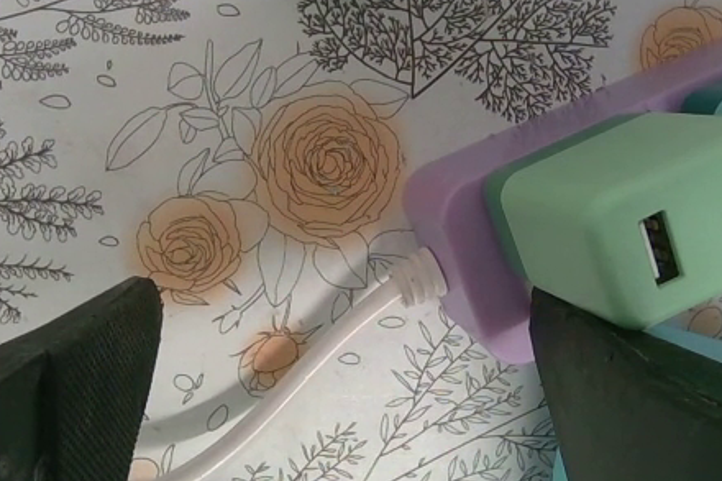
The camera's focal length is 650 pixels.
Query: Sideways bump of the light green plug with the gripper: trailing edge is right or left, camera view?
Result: left
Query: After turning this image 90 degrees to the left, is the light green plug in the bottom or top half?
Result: top
